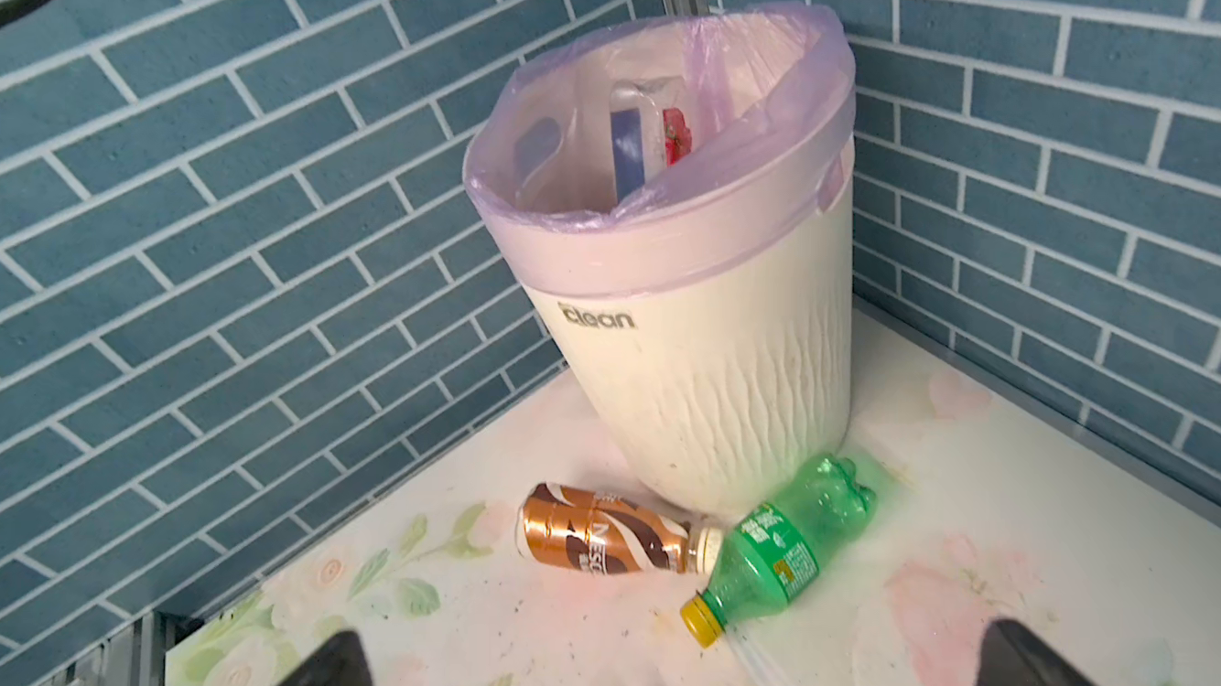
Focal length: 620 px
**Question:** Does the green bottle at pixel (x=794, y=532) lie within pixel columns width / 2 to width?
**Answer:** yes

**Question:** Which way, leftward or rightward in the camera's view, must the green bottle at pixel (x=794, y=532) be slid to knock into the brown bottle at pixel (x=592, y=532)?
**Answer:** leftward

